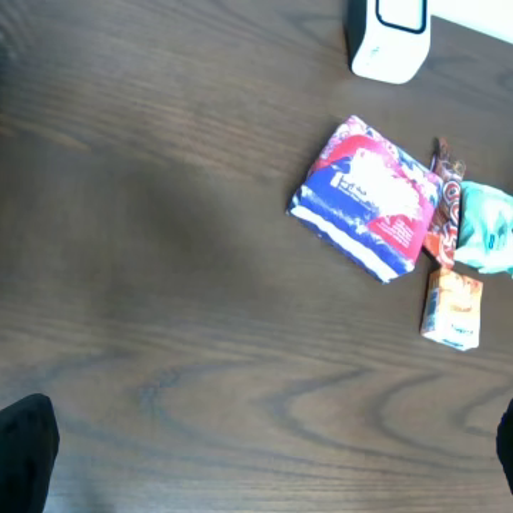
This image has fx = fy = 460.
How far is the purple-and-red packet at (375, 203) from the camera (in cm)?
47.8
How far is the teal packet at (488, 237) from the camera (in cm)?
54.6
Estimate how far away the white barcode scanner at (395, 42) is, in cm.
54.0
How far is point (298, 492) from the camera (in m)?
0.388
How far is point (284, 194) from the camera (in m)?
0.481
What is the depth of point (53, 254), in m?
0.381
